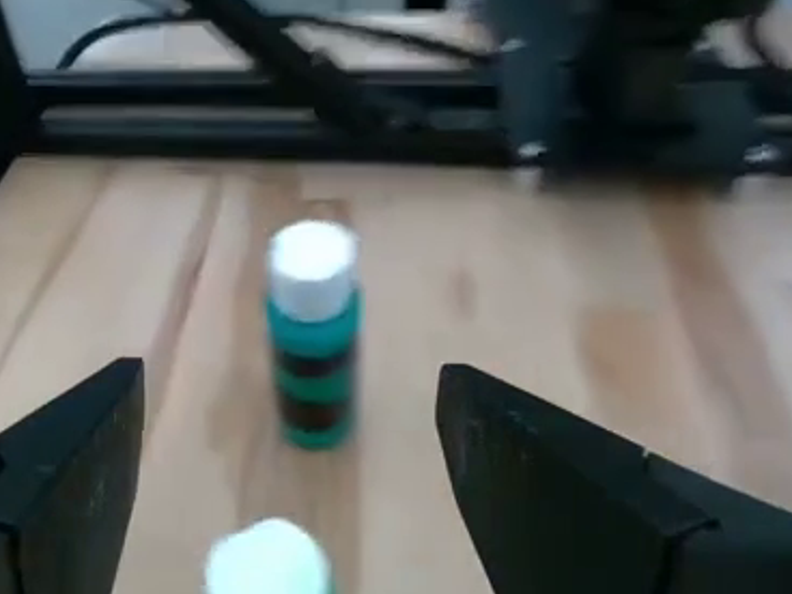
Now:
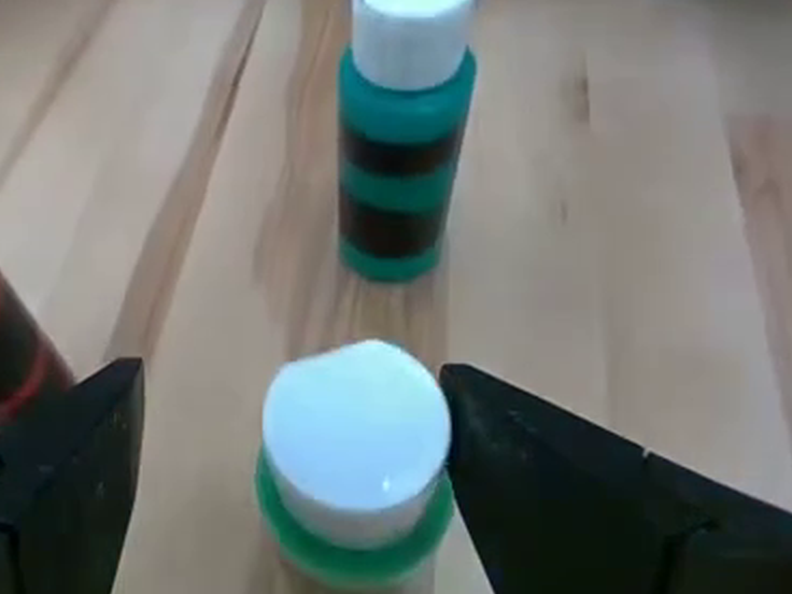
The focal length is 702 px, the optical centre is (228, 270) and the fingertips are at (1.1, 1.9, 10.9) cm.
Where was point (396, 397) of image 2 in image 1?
[293, 560]
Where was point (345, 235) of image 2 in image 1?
[280, 414]
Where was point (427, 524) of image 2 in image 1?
out of view
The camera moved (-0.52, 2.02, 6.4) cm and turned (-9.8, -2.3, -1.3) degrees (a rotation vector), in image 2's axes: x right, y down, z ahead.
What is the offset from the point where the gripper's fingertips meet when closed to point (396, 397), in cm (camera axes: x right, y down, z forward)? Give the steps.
In image 1: (293, 560)
Lens distortion: small
With the camera's turn undone = (293, 560) rotated by (9.8, 2.3, 1.3) degrees = (312, 430)
Disparity in x = 312 − 396 = -84 px
Pixels from centre = 312 − 228 = 84 px
Depth = (focal length × move right − pixels from centre × move ahead) ÷ disparity = (702 × (-0.52) − 84 × 6.4) ÷ (-84) = (-365.04 − 537.6) ÷ (-84) = -902.64 ÷ (-84) = 10.7 cm
Right of the camera = (x − centre x) × depth ÷ focal length = (396 − 228) × 10.7 ÷ 702 = 2.6 cm
Down from the camera = (y − centre y) × depth ÷ focal length = (397 − 270) × 10.7 ÷ 702 = 1.9 cm
From the fingertips = (right, down, depth) − fingertips = (2.6, 1.9, 10.7) − (1.1, 1.9, 10.9) = (1.5, 0.0, -0.2) cm
If I closed now, would that point be between the fingertips? yes
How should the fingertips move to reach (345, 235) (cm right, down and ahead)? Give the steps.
In image 1: (280, 414)
Lens distortion: small
With the camera's turn undone = (280, 414) rotated by (9.8, 2.3, 1.3) degrees = (305, 294)
Disparity in y = 294 − 235 = 59 px
Pixels from centre = 294 − 270 = 24 px
Depth = (focal length × move down − pixels from centre × move ahead) ÷ disparity = (702 × 2.02 − 24 × 6.4) ÷ 59 = (1418.04 − 153.6) ÷ 59 = 1264.44 ÷ 59 = 21.4 cm
Right of the camera = (x − centre x) × depth ÷ focal length = (345 − 228) × 21.4 ÷ 702 = 3.6 cm
Down from the camera = (y − centre y) × depth ÷ focal length = (235 − 270) × 21.4 ÷ 702 = -1.1 cm
From the fingertips = (right, down, depth) − fingertips = (3.6, -1.1, 21.4) − (1.1, 1.9, 10.9) = (2.5, -3.0, 10.5) cm
If I closed now, would that point be between the fingertips? no
